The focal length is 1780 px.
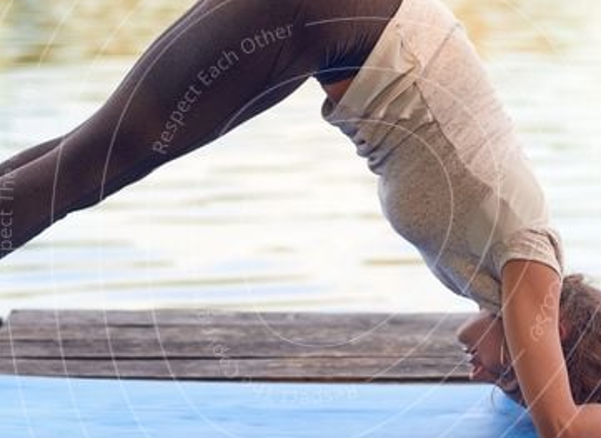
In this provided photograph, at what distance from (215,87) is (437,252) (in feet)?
1.87

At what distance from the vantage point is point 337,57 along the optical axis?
3.58 m

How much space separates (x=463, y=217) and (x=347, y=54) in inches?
15.9

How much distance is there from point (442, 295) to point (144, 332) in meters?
1.83

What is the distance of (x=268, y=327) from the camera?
4.66 metres

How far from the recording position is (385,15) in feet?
11.7

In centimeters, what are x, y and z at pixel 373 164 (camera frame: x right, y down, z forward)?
(15, -12, 374)

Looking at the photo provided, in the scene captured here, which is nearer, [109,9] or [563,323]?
[563,323]

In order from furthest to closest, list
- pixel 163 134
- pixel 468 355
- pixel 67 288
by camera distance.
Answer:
pixel 67 288
pixel 468 355
pixel 163 134

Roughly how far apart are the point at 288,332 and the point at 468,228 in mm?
1161

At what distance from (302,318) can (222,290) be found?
5.07 ft

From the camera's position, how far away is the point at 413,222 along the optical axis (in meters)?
3.63

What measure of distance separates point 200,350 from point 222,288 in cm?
187

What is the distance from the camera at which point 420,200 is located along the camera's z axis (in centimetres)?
360

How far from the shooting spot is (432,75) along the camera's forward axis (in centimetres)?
362

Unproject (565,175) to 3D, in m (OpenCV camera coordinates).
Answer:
(1.22, -0.20, 8.19)

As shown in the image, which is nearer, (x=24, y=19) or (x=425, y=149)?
(x=425, y=149)

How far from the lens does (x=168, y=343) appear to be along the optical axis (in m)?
4.56

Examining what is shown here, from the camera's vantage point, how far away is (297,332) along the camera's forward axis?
465 centimetres

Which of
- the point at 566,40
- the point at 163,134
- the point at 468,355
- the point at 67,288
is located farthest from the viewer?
the point at 566,40

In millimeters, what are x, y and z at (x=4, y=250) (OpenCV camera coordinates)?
(-598, 64, 3616)

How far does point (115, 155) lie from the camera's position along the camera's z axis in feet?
11.7
